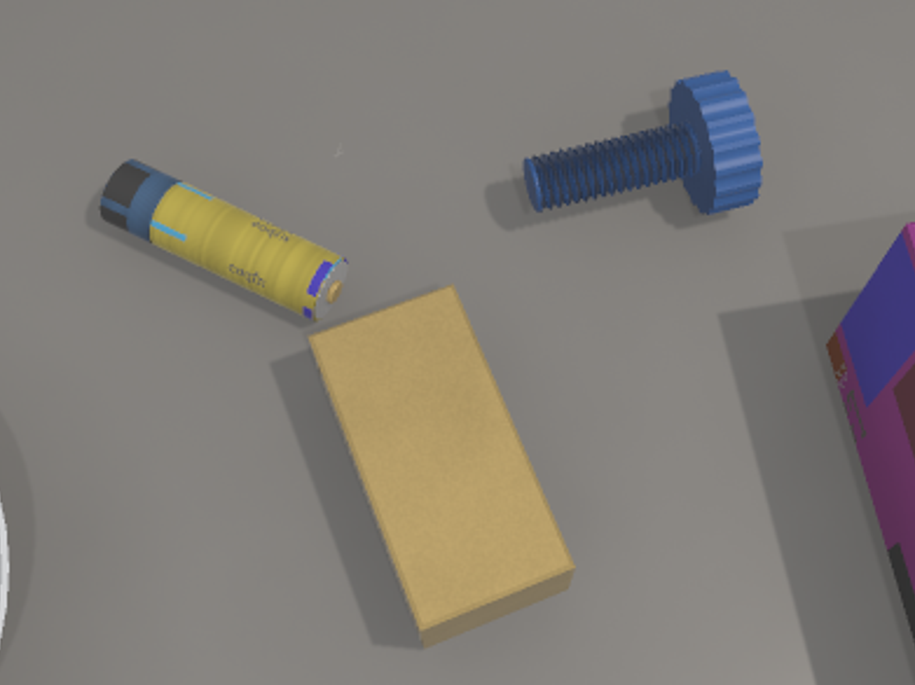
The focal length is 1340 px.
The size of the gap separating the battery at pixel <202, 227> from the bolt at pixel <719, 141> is 1.6 inches.
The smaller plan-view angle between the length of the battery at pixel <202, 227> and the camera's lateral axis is 27°.
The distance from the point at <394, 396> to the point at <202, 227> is 2.2 inches.
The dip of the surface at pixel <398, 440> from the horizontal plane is 0°.
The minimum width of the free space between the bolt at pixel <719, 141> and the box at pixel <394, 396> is 1.0 inches.
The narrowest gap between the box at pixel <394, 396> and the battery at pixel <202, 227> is 0.3 inches.
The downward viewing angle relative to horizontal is 68°.
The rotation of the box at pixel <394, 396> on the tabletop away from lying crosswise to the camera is 69°.
